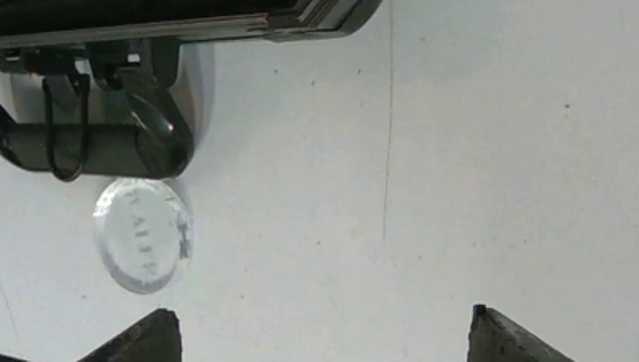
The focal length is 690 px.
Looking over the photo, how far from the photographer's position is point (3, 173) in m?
0.387

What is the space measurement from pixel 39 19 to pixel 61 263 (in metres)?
0.139

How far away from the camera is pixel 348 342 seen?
0.945 ft

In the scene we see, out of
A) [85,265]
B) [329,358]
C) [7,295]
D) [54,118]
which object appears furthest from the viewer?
[7,295]

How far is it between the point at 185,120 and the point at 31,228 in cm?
14.6

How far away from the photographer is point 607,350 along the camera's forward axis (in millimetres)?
235

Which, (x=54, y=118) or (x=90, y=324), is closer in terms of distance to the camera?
(x=54, y=118)

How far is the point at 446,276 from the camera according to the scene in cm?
26.3

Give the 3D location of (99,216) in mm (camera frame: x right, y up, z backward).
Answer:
(-111, -18, -346)

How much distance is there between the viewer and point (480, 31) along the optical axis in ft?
0.811

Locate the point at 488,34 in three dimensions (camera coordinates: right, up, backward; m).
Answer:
(0.060, 0.051, -0.246)

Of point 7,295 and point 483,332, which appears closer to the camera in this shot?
point 483,332

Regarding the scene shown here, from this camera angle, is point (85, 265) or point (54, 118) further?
point (85, 265)

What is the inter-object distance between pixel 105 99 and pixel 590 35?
218 millimetres

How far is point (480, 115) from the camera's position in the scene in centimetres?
25.1

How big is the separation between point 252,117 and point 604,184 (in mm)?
145

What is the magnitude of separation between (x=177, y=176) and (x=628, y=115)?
19.5 cm

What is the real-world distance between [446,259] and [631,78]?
0.296 feet

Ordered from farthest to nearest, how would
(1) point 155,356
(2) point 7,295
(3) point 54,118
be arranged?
(2) point 7,295 → (3) point 54,118 → (1) point 155,356

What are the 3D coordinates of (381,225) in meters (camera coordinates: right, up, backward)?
(0.025, -0.018, -0.274)

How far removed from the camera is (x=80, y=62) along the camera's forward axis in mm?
325

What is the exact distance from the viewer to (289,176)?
0.293m

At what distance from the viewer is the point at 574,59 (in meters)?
0.233
